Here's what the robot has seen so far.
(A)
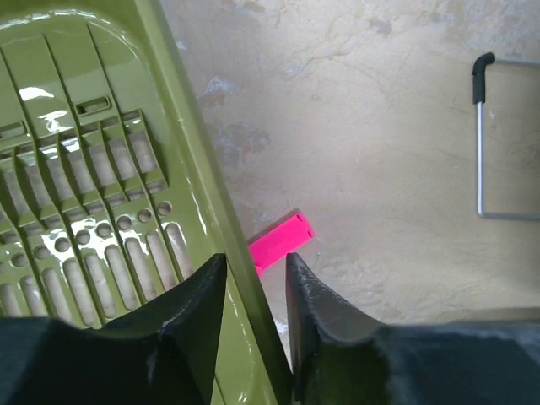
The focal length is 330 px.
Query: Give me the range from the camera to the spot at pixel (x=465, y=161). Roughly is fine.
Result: 307 millimetres
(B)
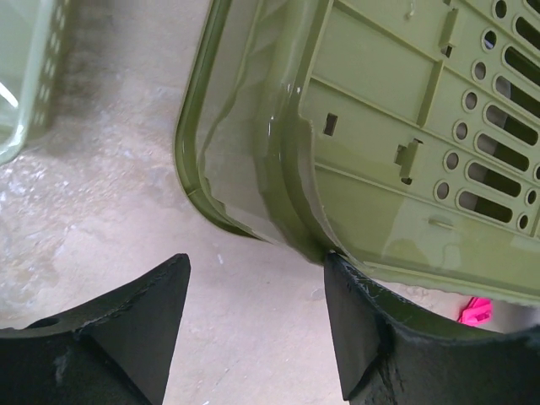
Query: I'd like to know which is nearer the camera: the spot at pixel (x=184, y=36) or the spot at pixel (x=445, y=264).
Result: the spot at pixel (x=445, y=264)
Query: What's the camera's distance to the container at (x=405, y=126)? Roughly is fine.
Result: 161 millimetres
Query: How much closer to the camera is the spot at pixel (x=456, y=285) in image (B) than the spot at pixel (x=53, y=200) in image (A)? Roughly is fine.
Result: 40 millimetres
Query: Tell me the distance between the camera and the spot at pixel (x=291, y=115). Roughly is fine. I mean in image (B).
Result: 128 millimetres
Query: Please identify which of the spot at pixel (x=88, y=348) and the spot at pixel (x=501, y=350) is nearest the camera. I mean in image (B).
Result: the spot at pixel (x=501, y=350)
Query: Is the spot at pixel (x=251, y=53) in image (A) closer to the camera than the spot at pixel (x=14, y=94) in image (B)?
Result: no
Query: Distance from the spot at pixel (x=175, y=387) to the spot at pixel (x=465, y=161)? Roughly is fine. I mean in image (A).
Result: 325 millimetres
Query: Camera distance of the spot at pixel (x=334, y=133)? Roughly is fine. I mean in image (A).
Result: 293 millimetres
